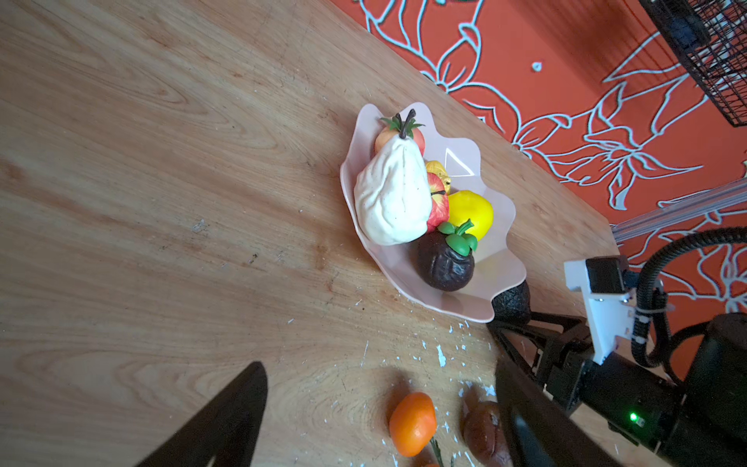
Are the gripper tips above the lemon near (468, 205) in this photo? no
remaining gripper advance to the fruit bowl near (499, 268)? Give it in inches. 7.8 inches
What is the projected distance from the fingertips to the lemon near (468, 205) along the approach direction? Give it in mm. 219 millimetres
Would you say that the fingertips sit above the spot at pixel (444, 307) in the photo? no
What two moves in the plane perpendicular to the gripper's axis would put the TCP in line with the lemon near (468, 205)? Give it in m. right 0.105 metres, down 0.029 metres
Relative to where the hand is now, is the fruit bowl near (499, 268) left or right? right
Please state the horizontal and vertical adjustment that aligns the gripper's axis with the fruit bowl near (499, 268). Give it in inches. right 5.8 inches, down 3.8 inches
